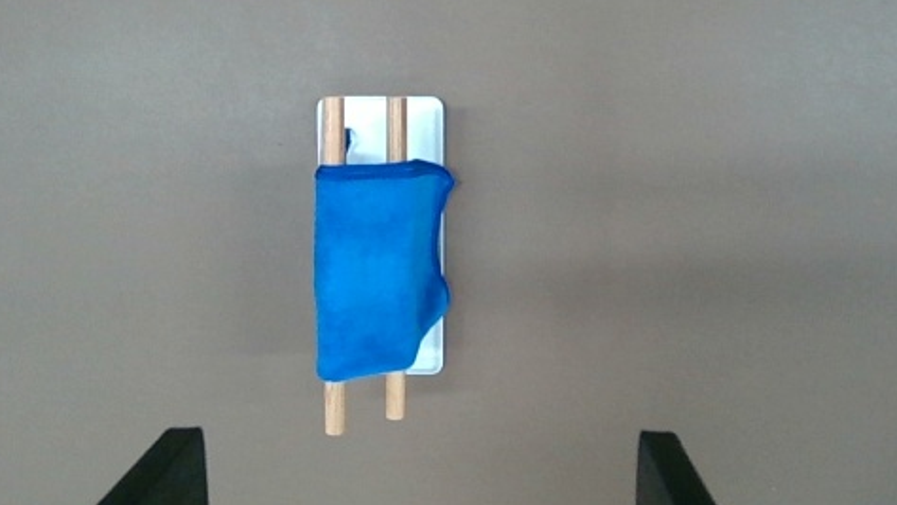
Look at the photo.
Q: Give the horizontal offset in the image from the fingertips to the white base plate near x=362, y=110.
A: Left: 2.9 inches.
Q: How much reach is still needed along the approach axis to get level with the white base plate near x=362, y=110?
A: 16.9 inches.
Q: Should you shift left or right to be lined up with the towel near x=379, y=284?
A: Left.
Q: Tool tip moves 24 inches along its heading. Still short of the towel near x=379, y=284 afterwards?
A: Nope.
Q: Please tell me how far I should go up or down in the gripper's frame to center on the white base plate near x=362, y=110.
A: Up: 3.8 inches.
